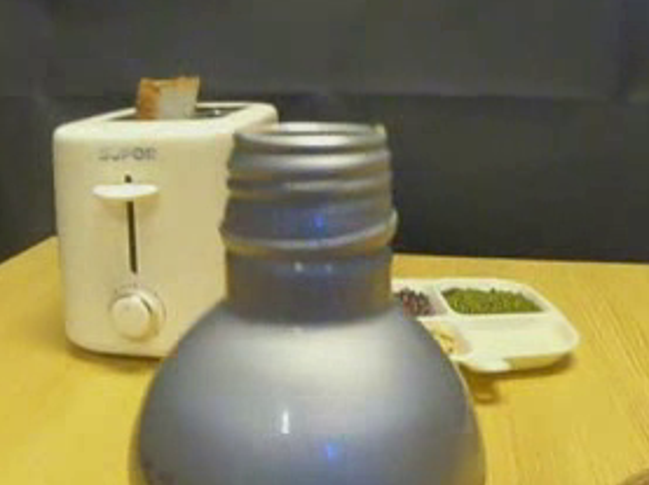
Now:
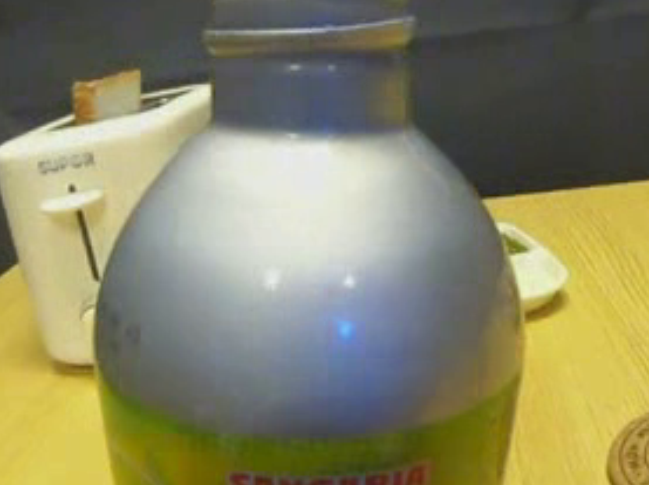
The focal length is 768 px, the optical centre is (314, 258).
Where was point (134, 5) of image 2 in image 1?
[199, 16]
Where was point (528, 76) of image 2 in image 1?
[561, 145]
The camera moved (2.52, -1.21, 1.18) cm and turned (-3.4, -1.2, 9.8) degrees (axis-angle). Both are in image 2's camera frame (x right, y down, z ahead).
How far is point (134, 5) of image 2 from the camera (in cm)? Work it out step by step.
Match in image 1: (199, 16)
Lens distortion: too large to triangulate
Depth by eye ≈ 71.0 cm
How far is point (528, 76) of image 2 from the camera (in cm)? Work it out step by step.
Match in image 1: (561, 145)
Lens distortion: too large to triangulate
Depth by eye ≈ 71.1 cm
